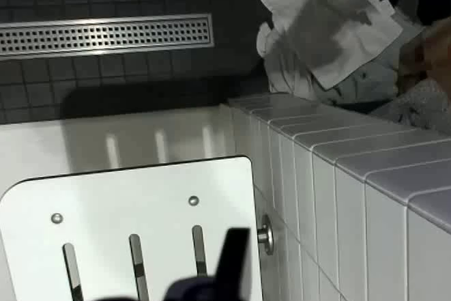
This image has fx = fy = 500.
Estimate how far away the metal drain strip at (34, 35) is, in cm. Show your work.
True size ≈ 7.0 cm
Edge pixels: (33, 22), (36, 57)
Size in the image = √((36 - 33)² + (57 - 22)²) = 35 px
Distance from the camera = focal length · true size / size in the image = 500 · 7.0 / 35 = 100.0 cm
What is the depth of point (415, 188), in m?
0.38
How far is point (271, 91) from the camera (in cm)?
117.1
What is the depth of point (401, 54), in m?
1.15
